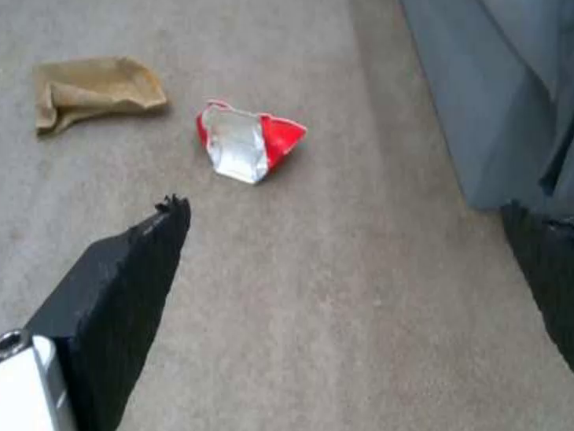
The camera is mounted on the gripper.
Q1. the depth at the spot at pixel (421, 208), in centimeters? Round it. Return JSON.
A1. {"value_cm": 52}

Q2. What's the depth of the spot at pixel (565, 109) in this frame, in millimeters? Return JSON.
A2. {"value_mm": 354}

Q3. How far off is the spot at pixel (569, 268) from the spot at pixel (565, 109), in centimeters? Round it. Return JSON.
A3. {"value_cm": 35}

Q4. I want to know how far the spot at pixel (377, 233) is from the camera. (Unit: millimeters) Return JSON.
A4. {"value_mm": 497}

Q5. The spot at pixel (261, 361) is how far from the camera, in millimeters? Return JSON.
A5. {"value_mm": 400}

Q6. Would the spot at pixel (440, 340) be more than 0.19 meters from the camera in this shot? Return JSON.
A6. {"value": true}

